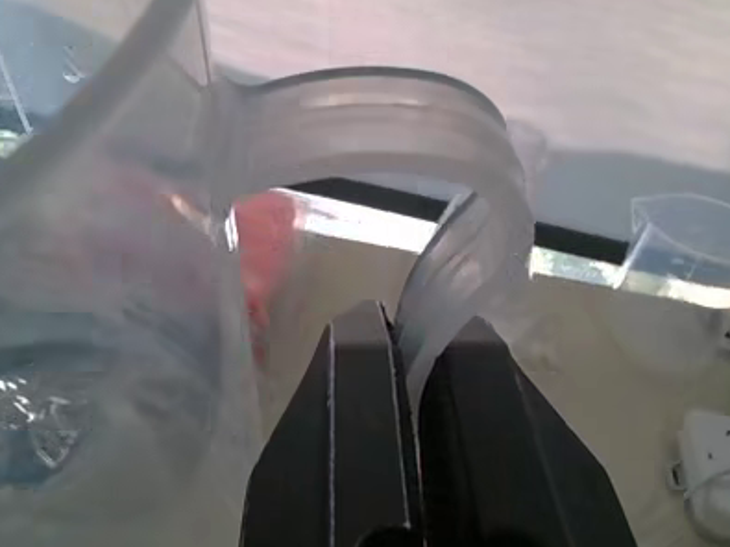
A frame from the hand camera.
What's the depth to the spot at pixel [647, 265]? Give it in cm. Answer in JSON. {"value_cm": 55.4}
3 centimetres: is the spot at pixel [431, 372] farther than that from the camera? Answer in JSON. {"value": true}
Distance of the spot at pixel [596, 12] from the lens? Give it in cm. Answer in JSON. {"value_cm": 68.0}
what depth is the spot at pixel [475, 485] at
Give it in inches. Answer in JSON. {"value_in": 2.5}
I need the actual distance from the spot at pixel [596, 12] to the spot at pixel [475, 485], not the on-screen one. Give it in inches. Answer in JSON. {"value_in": 27.4}
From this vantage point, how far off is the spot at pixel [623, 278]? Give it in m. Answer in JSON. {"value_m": 0.583}
